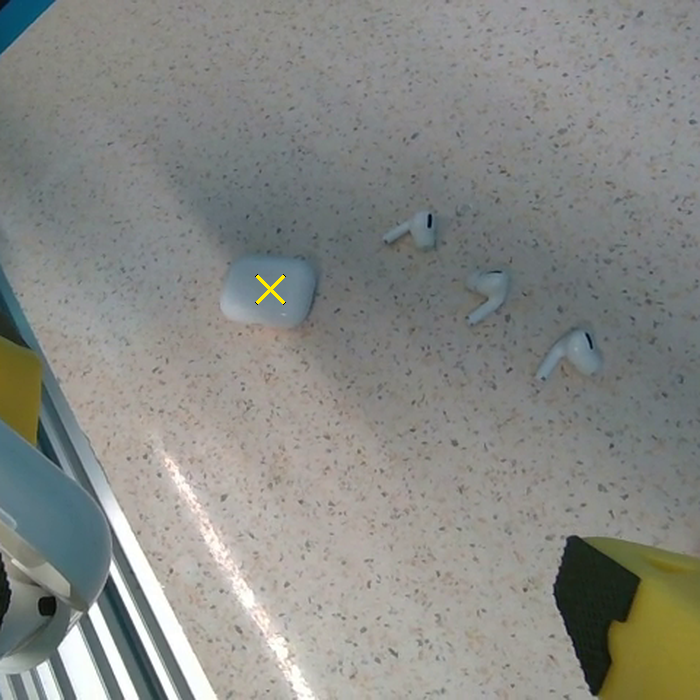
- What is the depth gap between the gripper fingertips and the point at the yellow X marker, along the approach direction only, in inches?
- Depth-wise, along the approach, the point at the yellow X marker lies in front of the fingers by 10.3in.
